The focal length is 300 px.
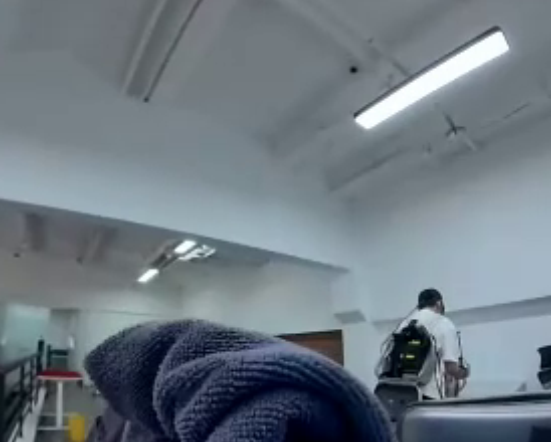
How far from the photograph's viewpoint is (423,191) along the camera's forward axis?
3439 millimetres

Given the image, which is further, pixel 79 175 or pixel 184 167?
pixel 184 167

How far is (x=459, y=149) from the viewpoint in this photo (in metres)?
3.157

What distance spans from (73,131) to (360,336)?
3.760 meters

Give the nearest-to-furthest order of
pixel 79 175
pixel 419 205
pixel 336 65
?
pixel 79 175 < pixel 336 65 < pixel 419 205

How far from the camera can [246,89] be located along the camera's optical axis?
9.446 ft

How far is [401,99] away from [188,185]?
1.870 metres

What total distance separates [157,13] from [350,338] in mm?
3897

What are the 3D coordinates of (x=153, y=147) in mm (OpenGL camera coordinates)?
(-1068, 690, -2621)

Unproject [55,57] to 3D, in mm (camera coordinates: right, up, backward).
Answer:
(-1861, 1562, -2219)

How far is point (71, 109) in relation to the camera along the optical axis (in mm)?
2235

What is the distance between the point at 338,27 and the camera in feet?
7.644

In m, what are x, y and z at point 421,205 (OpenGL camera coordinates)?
(1.657, 0.209, -3.418)

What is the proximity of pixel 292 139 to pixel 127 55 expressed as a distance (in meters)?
1.816

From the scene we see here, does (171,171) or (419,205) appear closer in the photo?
(171,171)

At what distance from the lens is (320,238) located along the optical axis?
357.5 centimetres

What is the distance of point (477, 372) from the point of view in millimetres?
2540

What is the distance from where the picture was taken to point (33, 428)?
2.254 m

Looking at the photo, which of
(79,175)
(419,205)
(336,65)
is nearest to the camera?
(79,175)

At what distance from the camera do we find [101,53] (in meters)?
2.328

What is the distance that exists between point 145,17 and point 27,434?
414.5 centimetres

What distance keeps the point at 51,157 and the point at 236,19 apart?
1.791 metres
